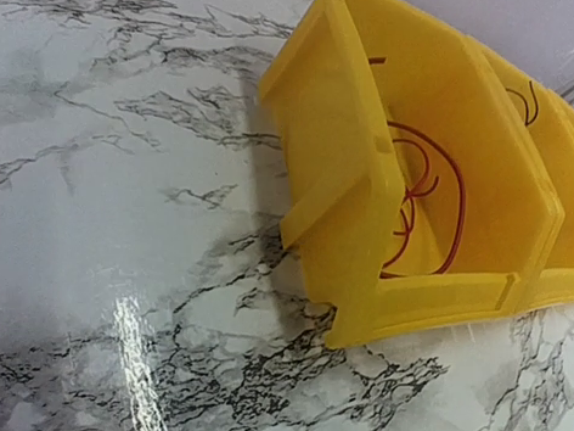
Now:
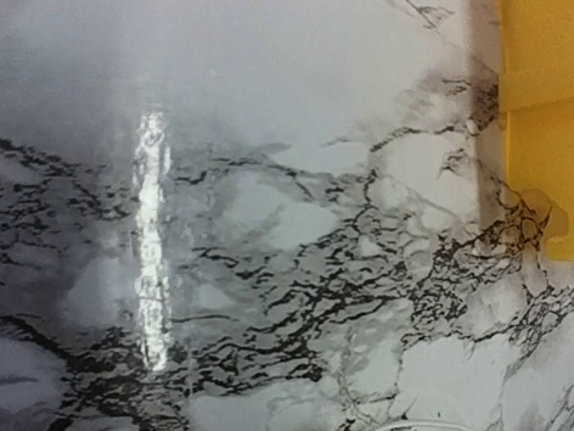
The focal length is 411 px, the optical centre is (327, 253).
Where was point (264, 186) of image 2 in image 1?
[104, 351]
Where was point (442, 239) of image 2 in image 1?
[248, 357]
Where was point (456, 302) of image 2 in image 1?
[276, 399]
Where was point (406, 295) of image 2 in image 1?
[224, 401]
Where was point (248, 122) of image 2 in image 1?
[89, 315]
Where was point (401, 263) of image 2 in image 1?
[214, 381]
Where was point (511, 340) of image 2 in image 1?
[353, 418]
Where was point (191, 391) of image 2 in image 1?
out of view
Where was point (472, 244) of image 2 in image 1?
[281, 354]
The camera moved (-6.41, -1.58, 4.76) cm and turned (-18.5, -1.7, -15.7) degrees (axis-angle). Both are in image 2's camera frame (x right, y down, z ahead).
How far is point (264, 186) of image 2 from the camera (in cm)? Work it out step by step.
Match in image 1: (104, 351)
Lens distortion: too large to triangulate
Estimated depth ≈ 8.8 cm
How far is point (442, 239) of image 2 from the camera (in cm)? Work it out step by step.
Match in image 1: (248, 357)
Lens distortion: small
Without the rotation = (248, 357) rotated by (18.5, 1.7, 15.7) degrees = (255, 201)
Parallax in x = 255 - 442 = -187 px
Pixels from centre = 255 - 327 = -72 px
Depth = (focal length · move right - pixels from centre · move ahead) / parallax = (411 · (-6.41) - (-72) · 4.76) / (-187) = (-2634.51 - (-342.72)) / (-187) = -2291.79 / (-187) = 12.3 cm
